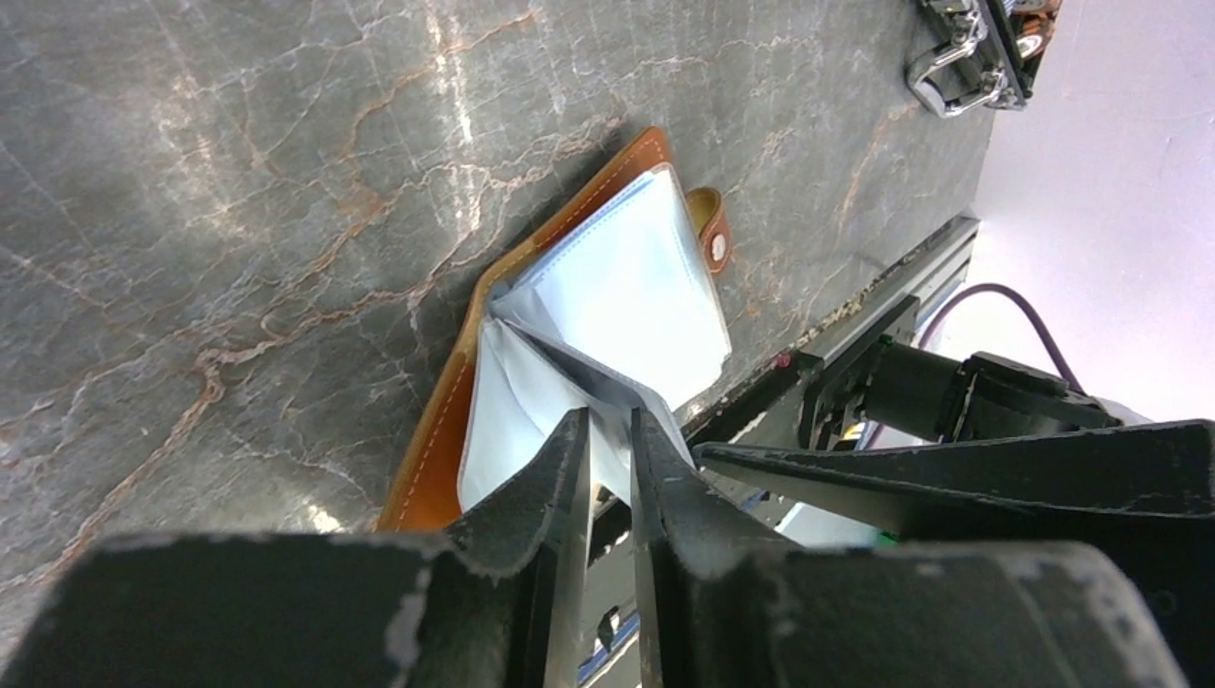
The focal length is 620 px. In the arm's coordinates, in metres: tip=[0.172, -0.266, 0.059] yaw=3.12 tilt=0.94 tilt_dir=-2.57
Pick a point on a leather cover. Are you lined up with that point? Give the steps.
Leather cover: at (423, 505)
Where the gripper would land, going straight down: (508, 377)
Offset right in the image ≈ -0.025 m
Offset up in the image ≈ -0.035 m
Image right, in the arm's axes = (cos(yaw), sin(yaw)) = (cos(3.12), sin(3.12)) = (-1.000, 0.022)
Image up, in the arm's axes = (-sin(yaw), cos(yaw)) = (-0.022, -1.000)
Move = offset right × image right + offset up × image up = -0.025 × (-1.000, 0.022) + (-0.035) × (-0.022, -1.000) = (0.026, 0.034) m
New position = tip + move = (0.172, -0.266) + (0.026, 0.034) = (0.198, -0.232) m
Length of the move = √(0.026² + 0.034²) = 0.043 m
Lined up (within 0.02 m)? 0.043 ≥ 0.02, so no
